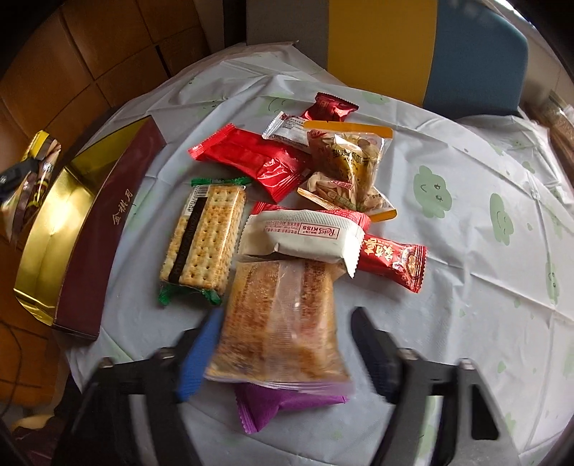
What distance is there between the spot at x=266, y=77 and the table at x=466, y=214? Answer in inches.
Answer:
approx. 14.5 in
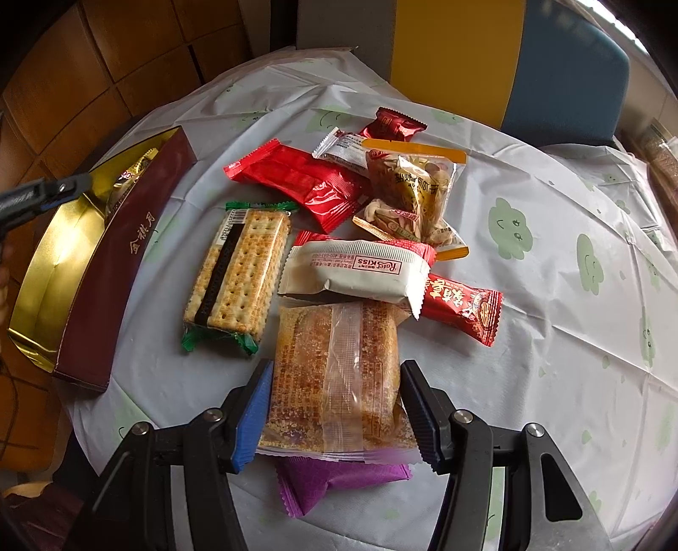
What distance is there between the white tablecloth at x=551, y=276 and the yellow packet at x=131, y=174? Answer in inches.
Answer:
approx. 16.3 in
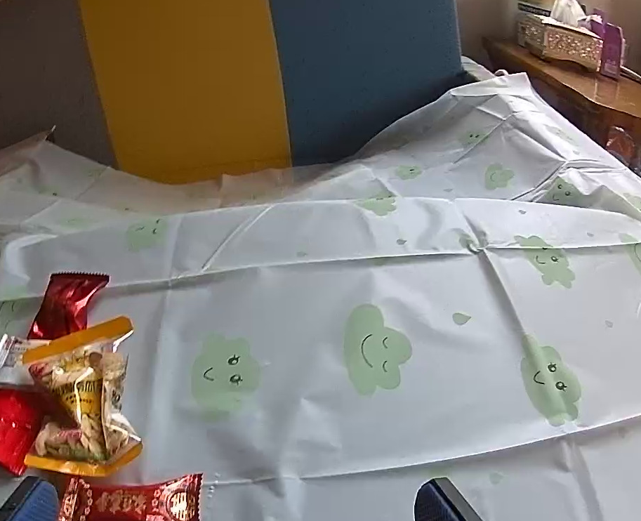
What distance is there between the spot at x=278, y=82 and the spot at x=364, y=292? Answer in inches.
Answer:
approx. 25.0 in
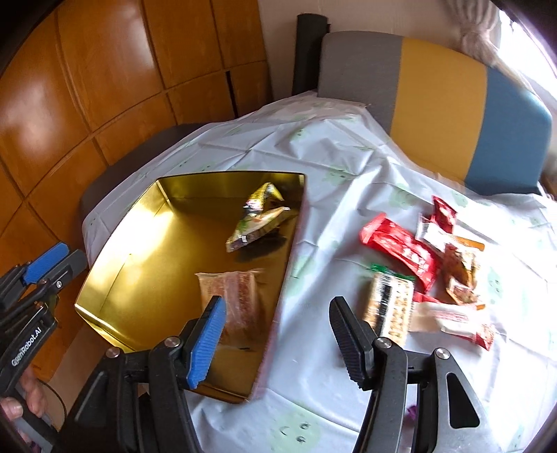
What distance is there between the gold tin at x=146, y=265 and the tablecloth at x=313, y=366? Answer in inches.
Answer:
approx. 10.5 in
